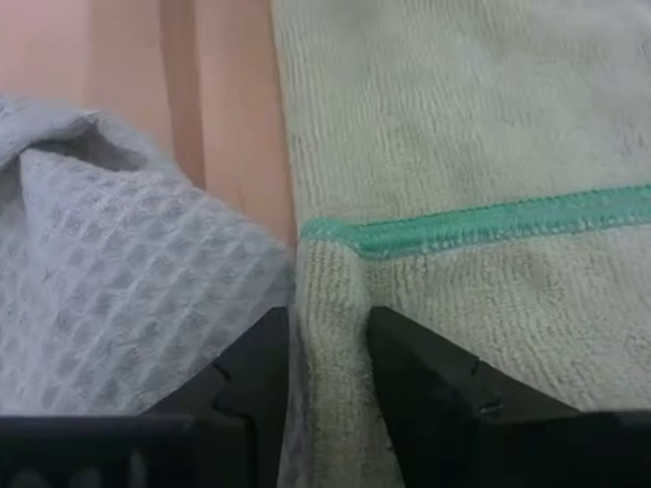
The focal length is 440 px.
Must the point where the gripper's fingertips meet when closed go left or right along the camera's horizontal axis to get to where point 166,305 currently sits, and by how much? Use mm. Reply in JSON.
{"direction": "left", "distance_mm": 38}

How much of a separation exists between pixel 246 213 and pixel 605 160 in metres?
0.109

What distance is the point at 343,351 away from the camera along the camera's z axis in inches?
4.34

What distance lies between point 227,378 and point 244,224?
5.6 centimetres

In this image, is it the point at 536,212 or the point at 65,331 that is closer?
the point at 65,331

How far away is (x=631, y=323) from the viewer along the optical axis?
0.118 metres

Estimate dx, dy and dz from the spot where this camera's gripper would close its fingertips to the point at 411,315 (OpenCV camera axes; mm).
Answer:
(22, 0, 10)

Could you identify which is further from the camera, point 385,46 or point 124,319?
point 385,46

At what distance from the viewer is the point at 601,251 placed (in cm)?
12.5

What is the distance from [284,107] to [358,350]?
83mm

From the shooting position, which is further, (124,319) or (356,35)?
(356,35)

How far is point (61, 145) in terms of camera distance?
4.90 inches

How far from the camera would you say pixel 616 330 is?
4.62 inches

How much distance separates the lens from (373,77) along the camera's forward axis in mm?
151

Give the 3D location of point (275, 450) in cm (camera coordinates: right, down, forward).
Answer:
(-0.9, 3.8, 7.9)

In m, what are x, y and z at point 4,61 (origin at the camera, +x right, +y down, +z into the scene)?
(-0.125, -0.071, 0.159)

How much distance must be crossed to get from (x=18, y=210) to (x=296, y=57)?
104 millimetres

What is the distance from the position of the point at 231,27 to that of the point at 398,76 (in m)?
0.066

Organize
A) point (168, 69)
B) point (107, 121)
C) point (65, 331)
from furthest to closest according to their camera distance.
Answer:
point (168, 69)
point (107, 121)
point (65, 331)

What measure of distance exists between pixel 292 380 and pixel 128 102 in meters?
0.113

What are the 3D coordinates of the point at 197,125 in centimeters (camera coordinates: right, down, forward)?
(-4.4, -4.1, 14.7)

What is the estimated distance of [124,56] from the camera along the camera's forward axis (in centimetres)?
15.8

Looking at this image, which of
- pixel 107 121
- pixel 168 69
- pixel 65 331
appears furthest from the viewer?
pixel 168 69

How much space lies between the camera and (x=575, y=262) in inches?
4.89

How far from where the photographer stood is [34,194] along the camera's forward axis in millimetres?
111

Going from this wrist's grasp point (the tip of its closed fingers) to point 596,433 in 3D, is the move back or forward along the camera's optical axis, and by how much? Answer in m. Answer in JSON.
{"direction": "back", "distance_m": 0.070}

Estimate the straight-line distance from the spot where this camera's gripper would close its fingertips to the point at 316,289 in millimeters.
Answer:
10
